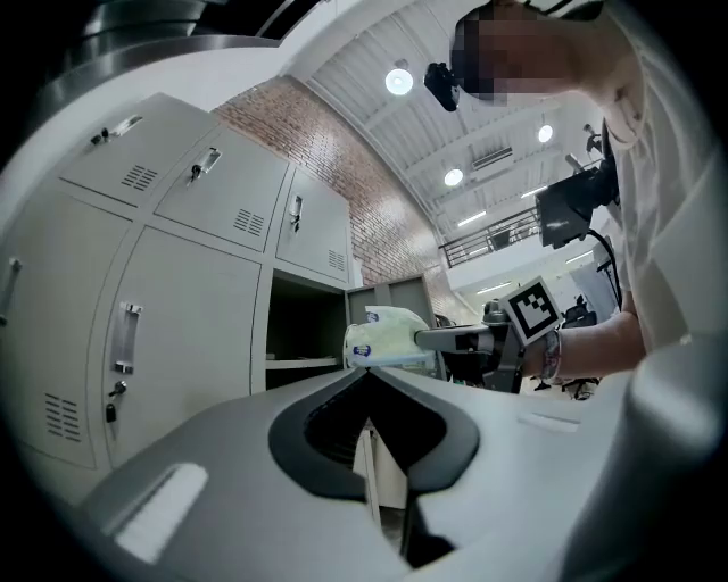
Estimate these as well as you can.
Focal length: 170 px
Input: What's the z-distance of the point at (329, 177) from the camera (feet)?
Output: 4.9
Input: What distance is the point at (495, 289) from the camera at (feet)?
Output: 14.8
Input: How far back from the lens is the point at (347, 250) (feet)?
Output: 2.1
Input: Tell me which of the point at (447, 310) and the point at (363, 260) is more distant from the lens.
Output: point at (447, 310)
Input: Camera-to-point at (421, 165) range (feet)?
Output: 13.2
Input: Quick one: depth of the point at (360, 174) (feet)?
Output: 7.0
